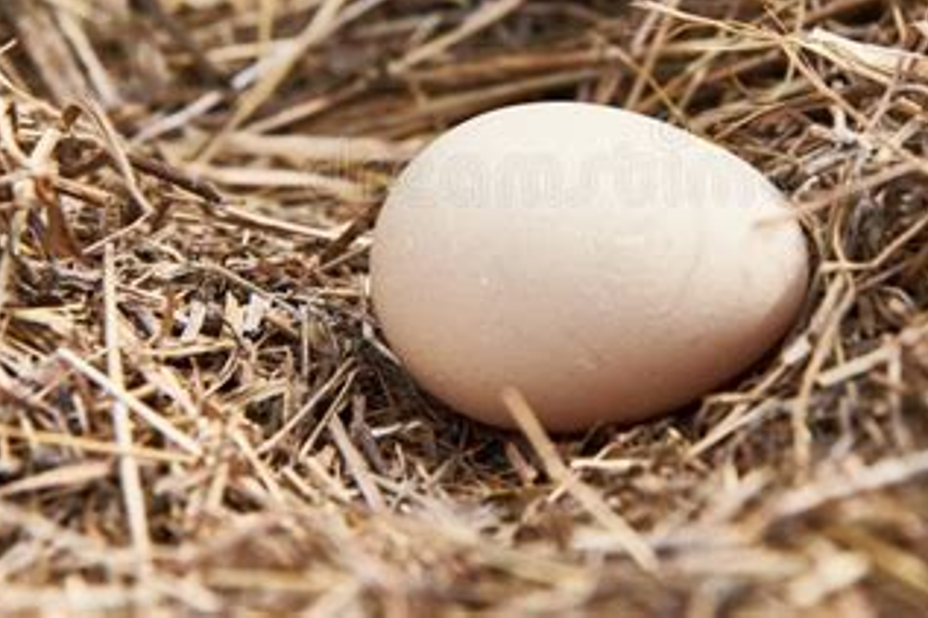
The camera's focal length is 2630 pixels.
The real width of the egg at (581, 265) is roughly 4 centimeters.
